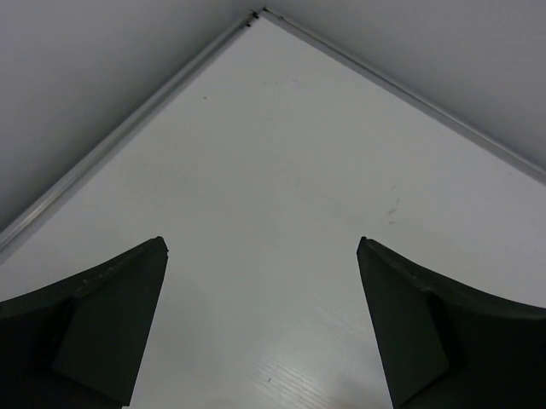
Range to the spot at [466, 206]? Answer in a sentence. In this image, the depth of the spot at [466, 206] is roughly 19.9 inches.
The spot at [217, 159] and the spot at [383, 354]: which is further from the camera? Answer in a sentence. Checking the spot at [217, 159] against the spot at [383, 354], the farther from the camera turns out to be the spot at [217, 159].
Give me the range from the camera to the spot at [304, 93]. Answer in a sentence. In camera coordinates, the spot at [304, 93] has a depth of 21.2 inches.
So how far away from us is the spot at [322, 106] in this picture? Answer in a sentence. The range from the camera to the spot at [322, 106] is 21.0 inches.
